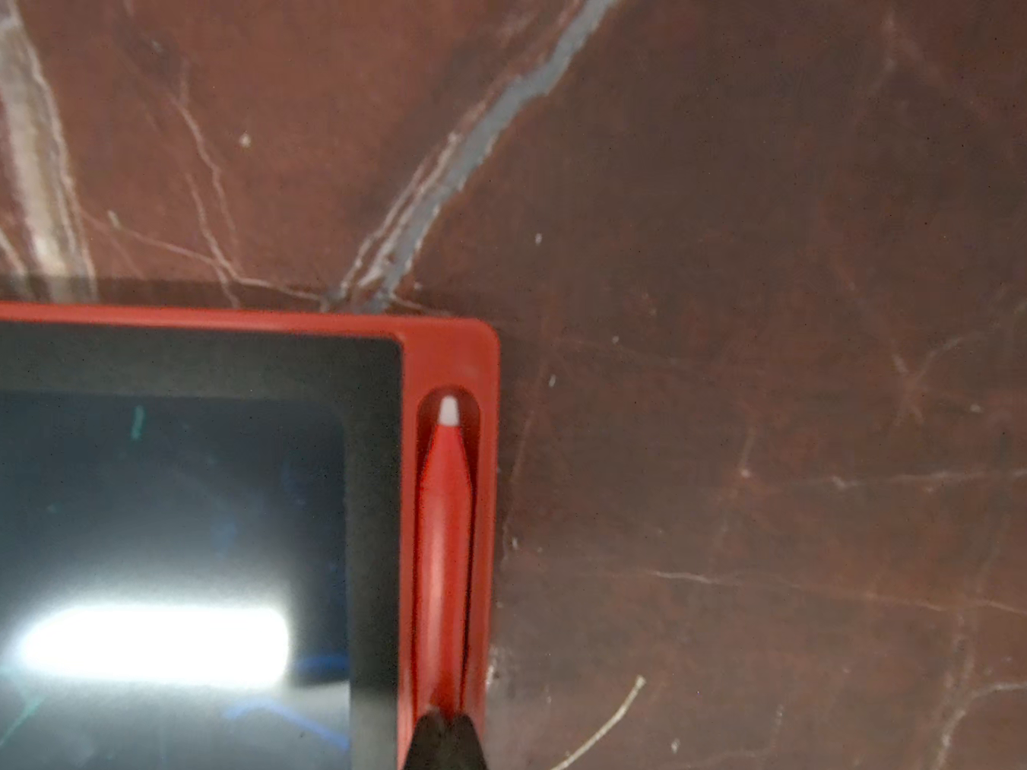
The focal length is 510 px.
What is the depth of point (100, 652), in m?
0.092
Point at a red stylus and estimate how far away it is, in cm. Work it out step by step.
Location: (444, 553)
Edges: (435, 707), (450, 396)
Size in pixels = sqrt((450 - 435)^2 + (707 - 396)^2) = 311 px
Physical size ≈ 5.2 cm
Distance = focal length * physical size / size in pixels = 510 * 5.2 / 311 = 8.5 cm
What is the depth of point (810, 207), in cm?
8.0
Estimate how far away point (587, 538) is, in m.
0.094
